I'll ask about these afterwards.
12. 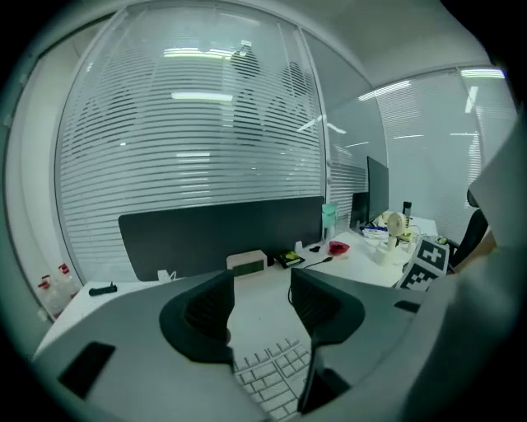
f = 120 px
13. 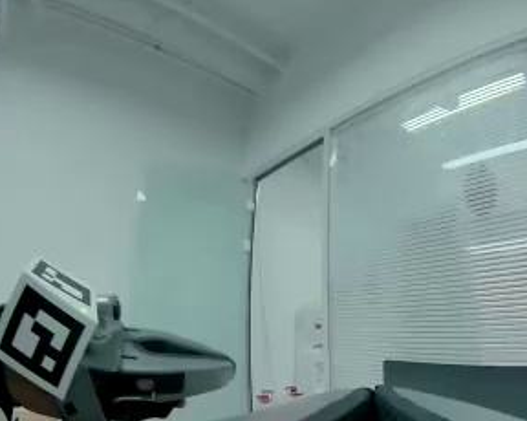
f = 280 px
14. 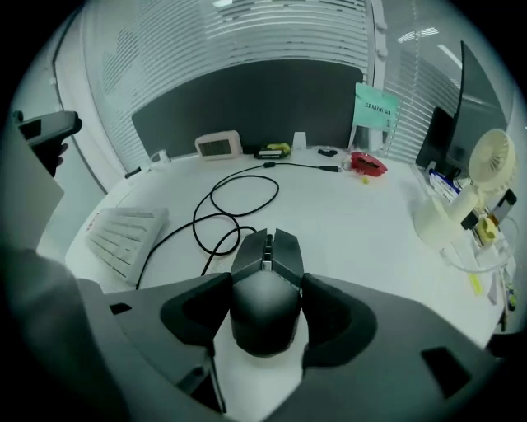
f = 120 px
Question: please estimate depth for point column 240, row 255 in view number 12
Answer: 428 mm

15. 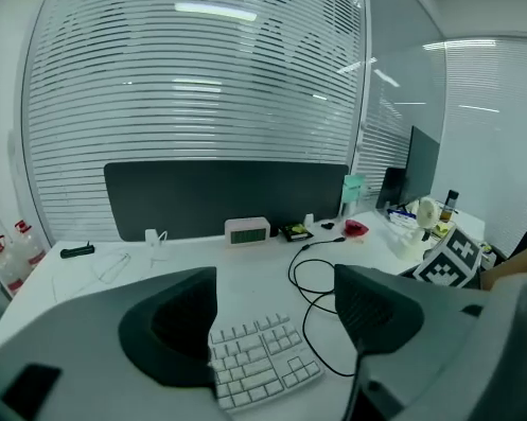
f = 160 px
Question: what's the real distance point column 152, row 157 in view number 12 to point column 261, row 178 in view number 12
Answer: 401 mm

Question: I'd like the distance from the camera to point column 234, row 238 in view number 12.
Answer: 428 mm

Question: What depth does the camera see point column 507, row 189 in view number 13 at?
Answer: 811 mm

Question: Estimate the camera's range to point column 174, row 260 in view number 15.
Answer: 441 mm

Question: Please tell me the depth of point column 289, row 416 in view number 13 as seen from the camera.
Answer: 77 mm

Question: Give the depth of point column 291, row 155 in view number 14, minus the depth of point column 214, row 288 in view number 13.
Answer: -1923 mm

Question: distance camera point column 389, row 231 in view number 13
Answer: 1263 mm

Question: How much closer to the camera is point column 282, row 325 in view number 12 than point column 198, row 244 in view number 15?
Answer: 277 mm

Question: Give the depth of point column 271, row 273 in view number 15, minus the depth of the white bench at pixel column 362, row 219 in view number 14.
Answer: 245 mm

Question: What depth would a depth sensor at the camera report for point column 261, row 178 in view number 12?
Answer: 486 mm

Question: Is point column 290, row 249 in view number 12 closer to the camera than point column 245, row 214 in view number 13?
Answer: yes

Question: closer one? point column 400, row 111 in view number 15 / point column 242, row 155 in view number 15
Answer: point column 242, row 155 in view number 15

